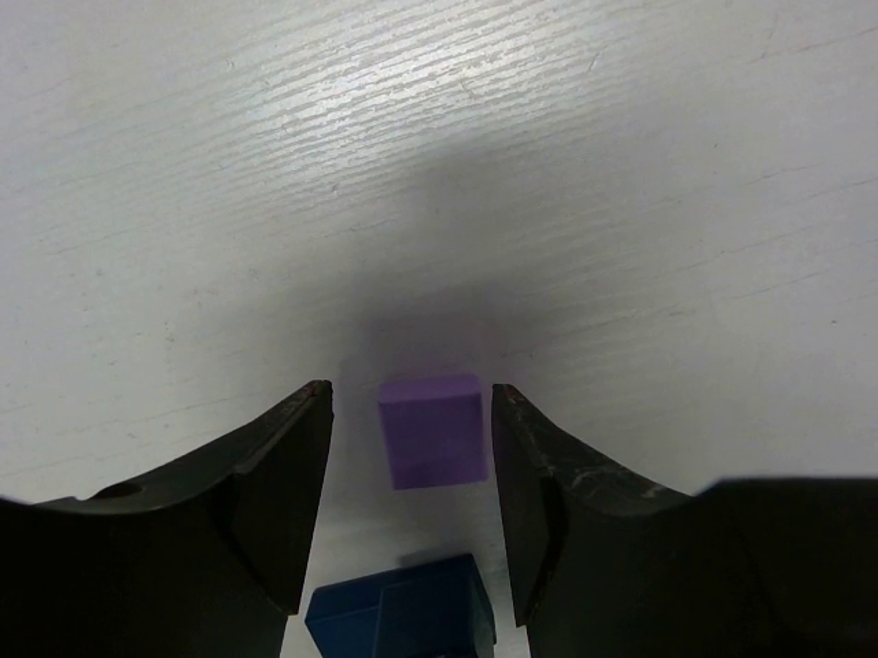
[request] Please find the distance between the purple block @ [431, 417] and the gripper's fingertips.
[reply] 0.010 meters
